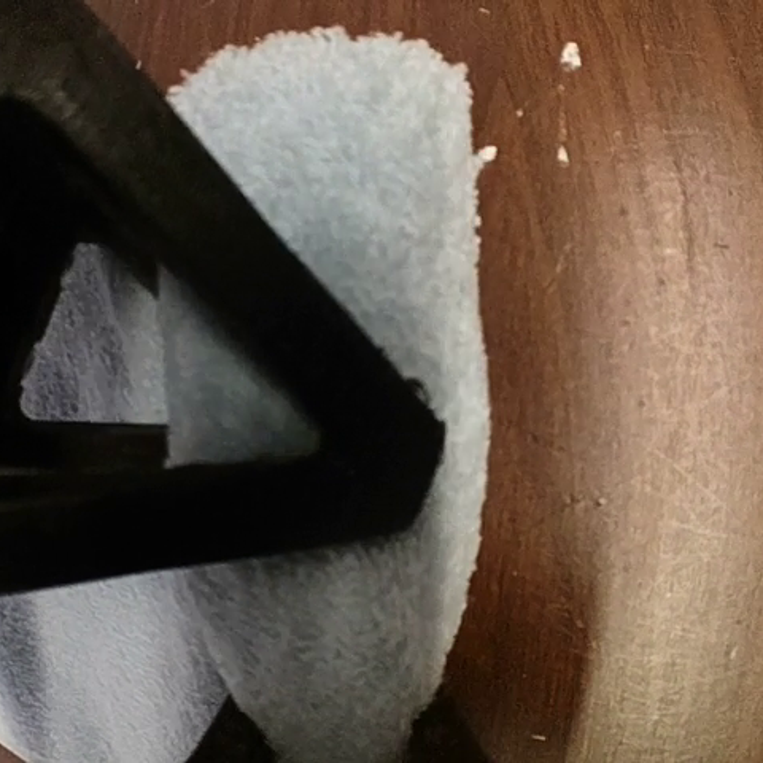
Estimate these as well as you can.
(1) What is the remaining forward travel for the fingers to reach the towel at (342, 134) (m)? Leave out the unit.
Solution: 0.054
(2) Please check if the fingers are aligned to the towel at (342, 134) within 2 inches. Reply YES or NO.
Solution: NO
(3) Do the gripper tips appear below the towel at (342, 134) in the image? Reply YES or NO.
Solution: YES
